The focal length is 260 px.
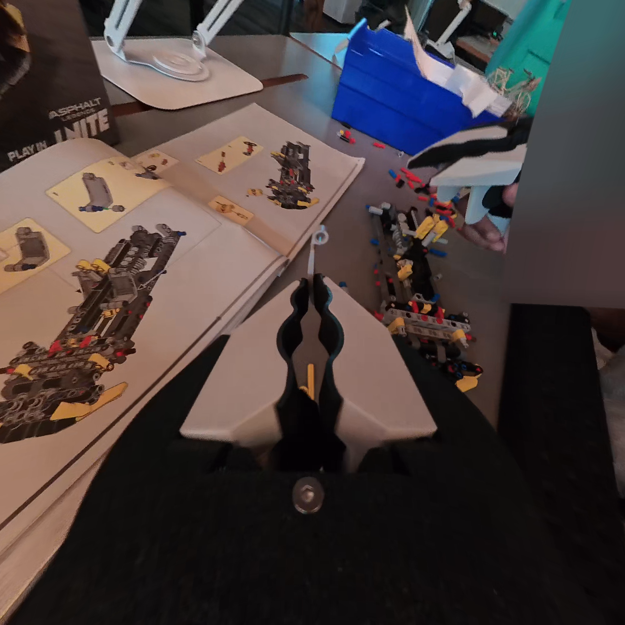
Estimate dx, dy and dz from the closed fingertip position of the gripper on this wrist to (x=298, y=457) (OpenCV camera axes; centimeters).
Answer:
(-0.9, 10.7, 1.5)

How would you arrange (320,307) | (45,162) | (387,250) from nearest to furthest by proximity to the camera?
(320,307) → (45,162) → (387,250)

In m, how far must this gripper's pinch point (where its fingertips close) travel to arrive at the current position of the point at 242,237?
0.113

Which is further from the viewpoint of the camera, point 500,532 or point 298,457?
point 298,457

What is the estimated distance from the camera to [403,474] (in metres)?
0.058

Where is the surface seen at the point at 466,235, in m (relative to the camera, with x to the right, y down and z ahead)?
(0.181, -0.091, 0.307)

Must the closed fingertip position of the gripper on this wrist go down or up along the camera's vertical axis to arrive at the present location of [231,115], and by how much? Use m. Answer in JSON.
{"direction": "up", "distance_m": 0.259}

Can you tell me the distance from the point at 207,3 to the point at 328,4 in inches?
92.26

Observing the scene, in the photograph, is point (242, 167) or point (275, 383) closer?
point (275, 383)

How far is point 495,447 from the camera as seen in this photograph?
0.062 metres

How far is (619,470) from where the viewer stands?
0.826 ft

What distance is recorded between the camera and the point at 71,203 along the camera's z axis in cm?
19.6

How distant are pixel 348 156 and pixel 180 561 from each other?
0.473m

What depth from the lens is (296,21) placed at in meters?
3.244

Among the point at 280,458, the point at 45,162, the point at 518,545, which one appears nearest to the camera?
the point at 518,545

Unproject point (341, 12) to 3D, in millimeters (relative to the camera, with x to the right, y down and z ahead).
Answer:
(414, -4220, 3685)

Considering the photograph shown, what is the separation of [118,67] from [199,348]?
41.5cm

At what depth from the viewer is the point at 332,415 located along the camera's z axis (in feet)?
0.255

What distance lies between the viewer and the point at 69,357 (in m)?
0.159

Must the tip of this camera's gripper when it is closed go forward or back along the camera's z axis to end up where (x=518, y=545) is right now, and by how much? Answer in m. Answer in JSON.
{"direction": "back", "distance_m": 0.106}

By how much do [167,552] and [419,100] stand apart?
1.822ft

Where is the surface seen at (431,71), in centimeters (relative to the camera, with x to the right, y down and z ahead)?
(18.2, -36.9, 40.1)

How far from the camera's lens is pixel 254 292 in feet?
0.687

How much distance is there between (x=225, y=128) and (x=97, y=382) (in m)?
0.339

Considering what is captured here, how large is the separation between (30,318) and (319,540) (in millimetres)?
216

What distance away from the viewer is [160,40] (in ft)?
1.354

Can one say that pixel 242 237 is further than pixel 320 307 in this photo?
Yes
